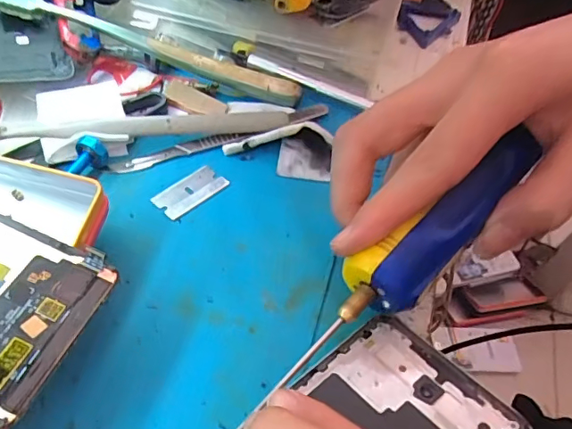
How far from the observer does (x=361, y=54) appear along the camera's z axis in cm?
33.9

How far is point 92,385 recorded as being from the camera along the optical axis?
0.187 m

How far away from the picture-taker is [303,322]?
220 millimetres

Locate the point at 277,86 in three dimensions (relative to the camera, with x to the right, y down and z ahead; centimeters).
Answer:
(-0.6, -7.5, 30.4)

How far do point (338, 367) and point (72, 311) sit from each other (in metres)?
0.106

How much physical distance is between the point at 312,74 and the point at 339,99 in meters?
0.023

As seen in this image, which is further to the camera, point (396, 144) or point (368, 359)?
point (396, 144)

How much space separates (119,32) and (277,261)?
166 millimetres

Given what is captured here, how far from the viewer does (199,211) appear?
253mm

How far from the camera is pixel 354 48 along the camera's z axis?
1.099 feet

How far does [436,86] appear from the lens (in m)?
0.220

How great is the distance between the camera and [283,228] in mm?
253

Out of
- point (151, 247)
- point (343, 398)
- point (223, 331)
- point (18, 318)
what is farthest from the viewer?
point (151, 247)

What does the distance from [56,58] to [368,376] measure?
9.46 inches

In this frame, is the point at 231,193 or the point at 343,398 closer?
the point at 343,398

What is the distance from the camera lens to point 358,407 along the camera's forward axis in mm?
189

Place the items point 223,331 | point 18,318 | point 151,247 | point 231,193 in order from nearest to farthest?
1. point 18,318
2. point 223,331
3. point 151,247
4. point 231,193

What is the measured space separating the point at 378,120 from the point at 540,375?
1.129 meters

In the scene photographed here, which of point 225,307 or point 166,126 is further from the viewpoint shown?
point 166,126

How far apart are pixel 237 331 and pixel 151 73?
7.06 inches

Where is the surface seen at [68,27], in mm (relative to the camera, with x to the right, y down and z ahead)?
(-127, -108, 290)

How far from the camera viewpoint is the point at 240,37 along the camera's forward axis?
32.2 centimetres

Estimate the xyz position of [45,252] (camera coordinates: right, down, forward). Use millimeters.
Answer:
(-95, 15, 189)
